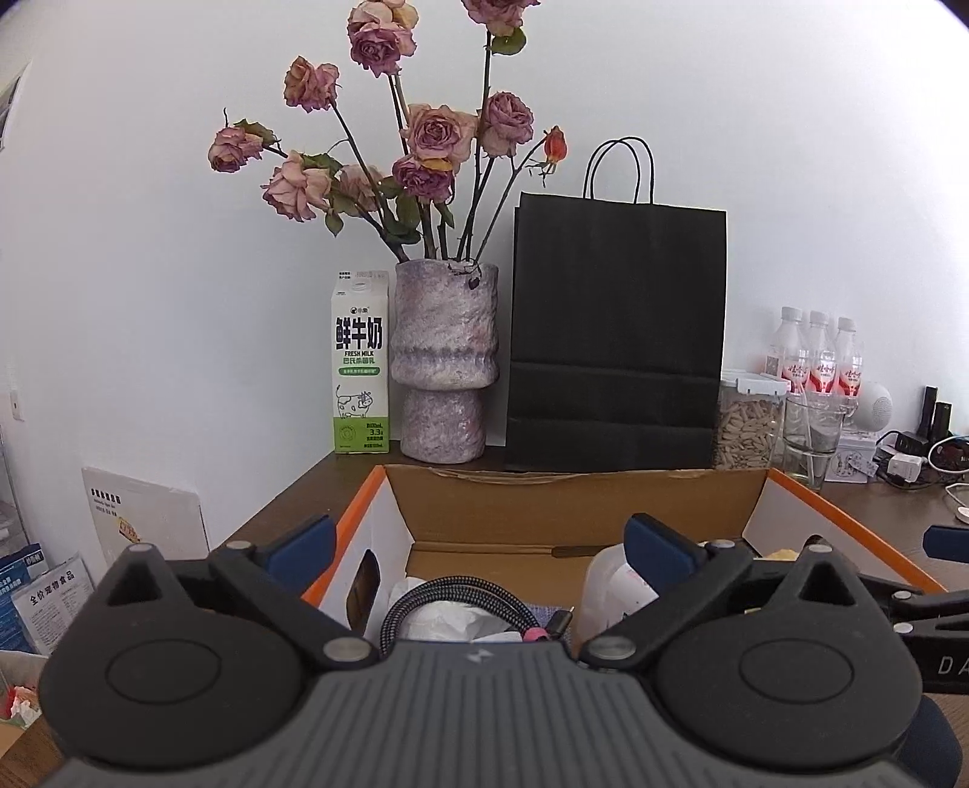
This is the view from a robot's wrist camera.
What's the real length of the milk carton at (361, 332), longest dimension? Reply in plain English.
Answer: 23.2 centimetres end to end.
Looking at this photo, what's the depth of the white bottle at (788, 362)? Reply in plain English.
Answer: 52.9 centimetres from the camera.
